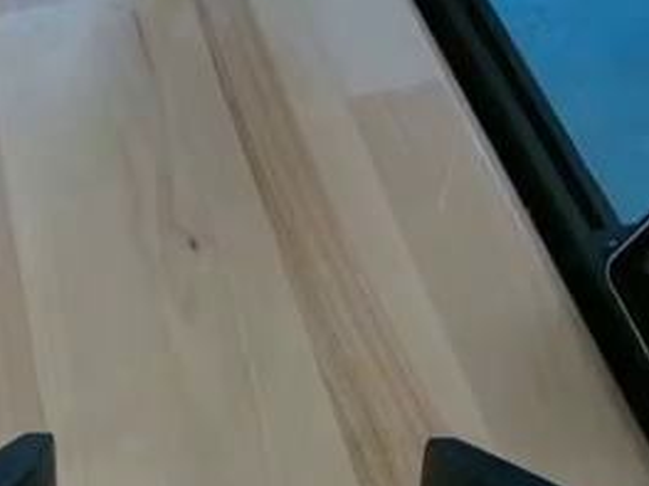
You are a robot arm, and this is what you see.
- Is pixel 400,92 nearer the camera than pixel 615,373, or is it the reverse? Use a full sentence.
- Looking at pixel 400,92 and pixel 615,373, the camera sits closer to pixel 615,373.
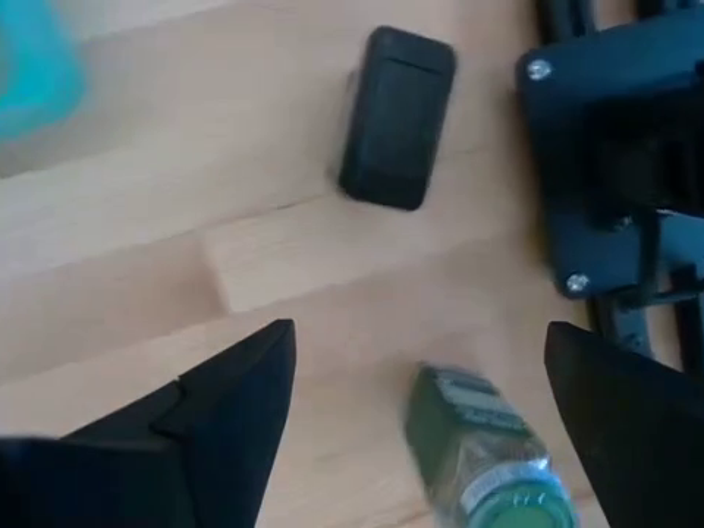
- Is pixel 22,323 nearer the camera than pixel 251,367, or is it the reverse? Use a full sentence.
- Looking at pixel 22,323 and pixel 251,367, the camera sits closer to pixel 251,367.
